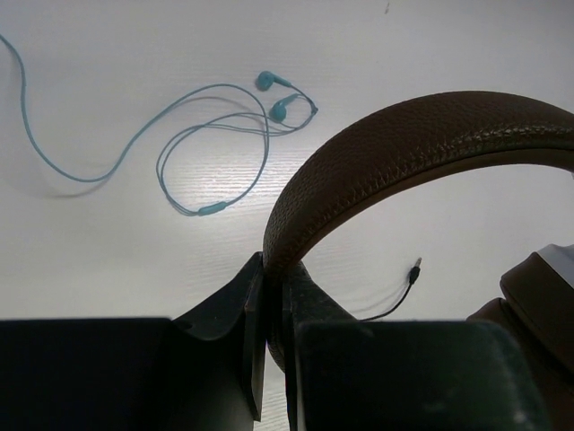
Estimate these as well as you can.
<question>With the spot at (x=337, y=361) as zero, what's the depth of the teal earbuds located at (x=281, y=109)? No need to be exact.</question>
<answer>About 32 cm.</answer>
<question>Checking: how far is the spot at (x=90, y=224) from my camera right now? No need to be exact.</question>
<answer>About 28 cm.</answer>
<question>Order the spot at (x=246, y=357) and the spot at (x=143, y=125) by distance to the camera: which is closest?</question>
<answer>The spot at (x=246, y=357).</answer>
<question>distance from camera to the spot at (x=446, y=30)? No need to be exact.</question>
<answer>About 46 cm.</answer>
<question>At what distance from the camera does the spot at (x=369, y=56) appear? No need to be exact.</question>
<answer>About 41 cm.</answer>
<question>Between the teal earbuds located at (x=281, y=109) and the spot at (x=369, y=56), how far is it? No need to be exact.</question>
<answer>About 15 cm.</answer>
<question>Camera-to-spot at (x=143, y=167) range? No need to be exact.</question>
<answer>About 30 cm.</answer>
